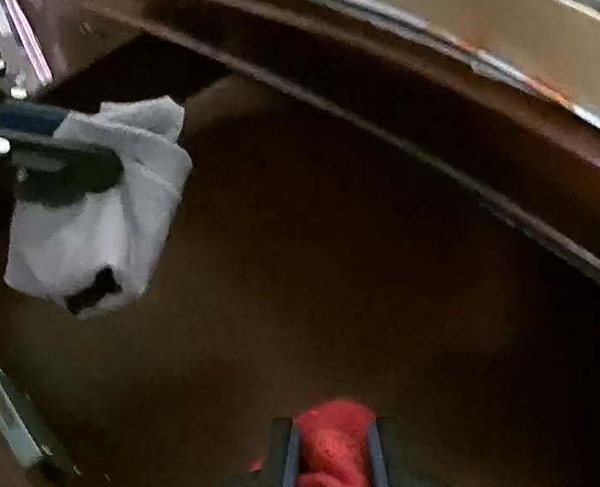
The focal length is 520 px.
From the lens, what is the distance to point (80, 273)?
0.600 ft

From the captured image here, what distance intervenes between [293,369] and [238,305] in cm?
4.4

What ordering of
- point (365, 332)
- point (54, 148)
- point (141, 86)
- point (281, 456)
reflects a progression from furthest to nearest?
point (141, 86), point (365, 332), point (54, 148), point (281, 456)

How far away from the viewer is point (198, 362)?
0.764 ft

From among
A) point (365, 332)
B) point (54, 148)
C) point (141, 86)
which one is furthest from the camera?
point (141, 86)

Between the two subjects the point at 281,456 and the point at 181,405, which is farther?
the point at 181,405

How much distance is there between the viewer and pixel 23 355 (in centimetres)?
23.6

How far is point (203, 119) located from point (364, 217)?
0.14 m

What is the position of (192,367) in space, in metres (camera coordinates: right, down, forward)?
(-0.050, 0.056, 0.231)

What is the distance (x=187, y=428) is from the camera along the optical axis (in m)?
0.21

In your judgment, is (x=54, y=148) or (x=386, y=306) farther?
(x=386, y=306)

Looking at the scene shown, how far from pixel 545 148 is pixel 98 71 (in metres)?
0.28

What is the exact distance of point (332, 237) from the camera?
0.28 m

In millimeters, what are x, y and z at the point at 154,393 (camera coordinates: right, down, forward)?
(-66, 66, 222)

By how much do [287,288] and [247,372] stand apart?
4.9cm

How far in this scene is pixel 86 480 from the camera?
19.3cm

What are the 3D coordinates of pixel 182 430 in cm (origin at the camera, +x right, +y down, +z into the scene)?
(-5.1, 7.9, 21.1)

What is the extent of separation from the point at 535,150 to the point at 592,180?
1.9cm

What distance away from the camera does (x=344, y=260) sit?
0.27m

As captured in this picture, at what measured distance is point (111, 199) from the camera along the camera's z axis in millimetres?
187

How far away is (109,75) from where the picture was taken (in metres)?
0.32

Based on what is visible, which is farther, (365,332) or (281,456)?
(365,332)

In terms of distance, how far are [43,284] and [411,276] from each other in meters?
0.17
